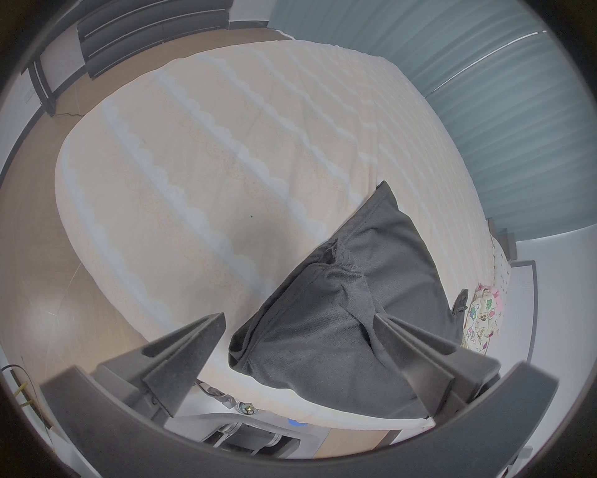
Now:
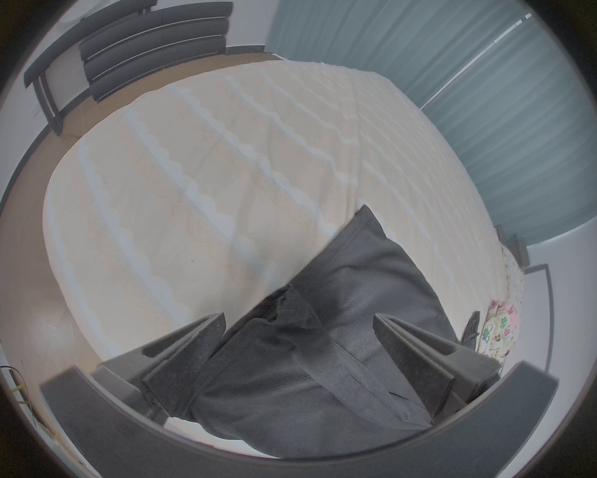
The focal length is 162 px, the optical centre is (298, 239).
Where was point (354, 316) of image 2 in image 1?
[376, 271]
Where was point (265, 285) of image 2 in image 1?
[313, 240]
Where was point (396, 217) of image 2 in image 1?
[404, 194]
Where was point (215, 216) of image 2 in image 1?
[269, 179]
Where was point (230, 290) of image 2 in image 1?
[286, 243]
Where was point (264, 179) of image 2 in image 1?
[306, 150]
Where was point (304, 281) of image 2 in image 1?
[342, 237]
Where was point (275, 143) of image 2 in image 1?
[310, 120]
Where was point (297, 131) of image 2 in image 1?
[325, 111]
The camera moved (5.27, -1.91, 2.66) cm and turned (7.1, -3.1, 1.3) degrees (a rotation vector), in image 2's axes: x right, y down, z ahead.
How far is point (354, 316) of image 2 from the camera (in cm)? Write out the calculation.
In image 1: (376, 271)
Lens distortion: too large to triangulate
Depth by eye ~ 14.8 cm
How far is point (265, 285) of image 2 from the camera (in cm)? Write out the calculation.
In image 1: (313, 240)
Lens distortion: small
Corrected for the turn = (313, 240) rotated by (-7.1, 3.1, -1.3) degrees = (322, 260)
Parallax in x = 322 - 265 = 57 px
Pixels from centre = 322 - 298 = 24 px
Depth = (focal length * move right - pixels from centre * move ahead) / parallax = (162 * 5.27 - 24 * 2.66) / 57 = (853.74 - 63.84) / 57 = 789.9 / 57 = 13.9 cm
